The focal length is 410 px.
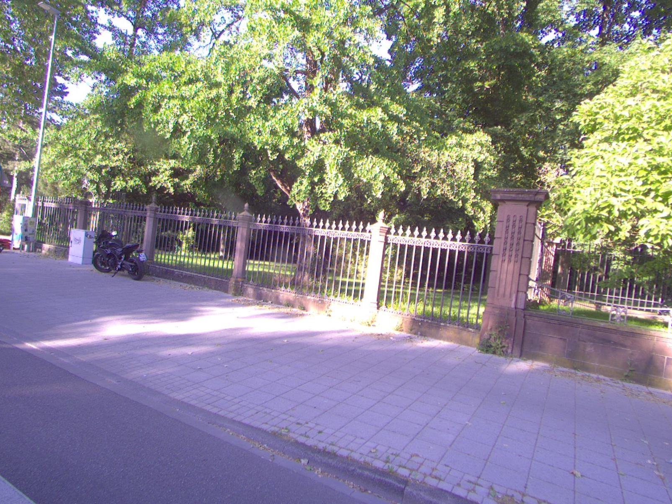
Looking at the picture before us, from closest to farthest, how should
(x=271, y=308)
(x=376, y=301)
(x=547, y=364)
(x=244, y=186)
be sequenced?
(x=547, y=364) < (x=376, y=301) < (x=271, y=308) < (x=244, y=186)

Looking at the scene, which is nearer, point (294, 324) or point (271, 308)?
point (294, 324)

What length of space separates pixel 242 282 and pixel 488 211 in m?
6.47

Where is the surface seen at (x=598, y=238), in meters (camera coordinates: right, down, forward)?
(3.57, -0.17, 5.71)

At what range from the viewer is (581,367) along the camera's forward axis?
6.53m

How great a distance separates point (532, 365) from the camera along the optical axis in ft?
21.7

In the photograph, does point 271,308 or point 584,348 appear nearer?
point 584,348

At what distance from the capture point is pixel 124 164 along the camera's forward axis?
53.7ft

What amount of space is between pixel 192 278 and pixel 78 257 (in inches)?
188

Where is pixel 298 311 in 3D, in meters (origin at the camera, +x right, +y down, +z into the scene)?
(-0.82, 1.27, 9.10)

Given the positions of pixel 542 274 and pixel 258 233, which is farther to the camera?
pixel 542 274

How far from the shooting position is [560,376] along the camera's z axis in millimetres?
6051

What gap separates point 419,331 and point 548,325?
219cm

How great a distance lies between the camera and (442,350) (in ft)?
22.6

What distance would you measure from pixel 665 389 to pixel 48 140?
2025 centimetres

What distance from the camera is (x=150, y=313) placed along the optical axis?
748 cm

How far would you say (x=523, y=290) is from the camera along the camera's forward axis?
6.96 metres

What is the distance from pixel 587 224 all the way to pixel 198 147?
334 inches

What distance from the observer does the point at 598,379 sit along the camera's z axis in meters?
6.11

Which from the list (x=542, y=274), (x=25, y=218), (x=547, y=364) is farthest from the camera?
(x=25, y=218)

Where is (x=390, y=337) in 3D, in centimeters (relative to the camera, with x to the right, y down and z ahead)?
(99, 149, 746)

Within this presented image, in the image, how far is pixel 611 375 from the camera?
6333mm

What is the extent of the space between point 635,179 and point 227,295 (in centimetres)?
829
